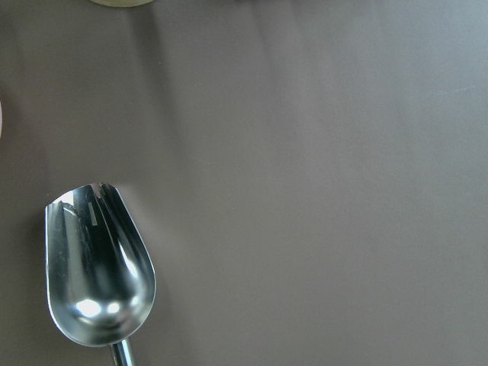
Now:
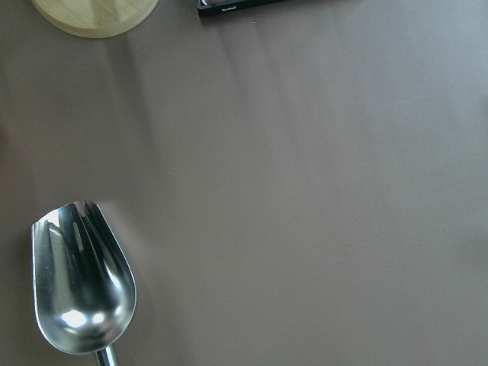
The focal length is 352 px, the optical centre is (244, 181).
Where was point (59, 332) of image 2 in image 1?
[73, 321]
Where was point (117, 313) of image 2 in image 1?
[134, 304]
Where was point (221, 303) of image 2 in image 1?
[242, 296]
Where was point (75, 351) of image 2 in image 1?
[89, 343]
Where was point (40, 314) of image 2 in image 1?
[53, 302]
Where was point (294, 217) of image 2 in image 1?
[323, 210]
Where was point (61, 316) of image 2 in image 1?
[75, 305]
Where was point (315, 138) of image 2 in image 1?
[349, 127]
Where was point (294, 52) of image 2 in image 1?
[332, 33]
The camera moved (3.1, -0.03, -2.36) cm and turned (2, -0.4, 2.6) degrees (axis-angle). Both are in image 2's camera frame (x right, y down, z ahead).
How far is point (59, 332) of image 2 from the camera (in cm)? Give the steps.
In image 1: (73, 321)
Lens distortion: small
With the camera's turn undone = (73, 321) rotated by (-2, 0.4, -2.6) degrees = (80, 343)
Parallax in x = 80 - 59 = 21 px
Pixels from centre = 80 - 244 = -164 px
Depth = (focal length * move right - pixels from centre * move ahead) / parallax = (352 * 3.1 - (-164) * (-2.36)) / 21 = (1091.2 - 387.04) / 21 = 704.16 / 21 = 33.5 cm
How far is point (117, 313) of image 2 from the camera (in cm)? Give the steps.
In image 1: (134, 304)
Lens distortion: small
With the camera's turn undone = (134, 304) rotated by (-2, 0.4, -2.6) degrees = (141, 323)
Parallax in x = 141 - 117 = 24 px
Pixels from centre = 141 - 244 = -103 px
Depth = (focal length * move right - pixels from centre * move ahead) / parallax = (352 * 3.1 - (-103) * (-2.36)) / 24 = (1091.2 - 243.08) / 24 = 848.12 / 24 = 35.3 cm
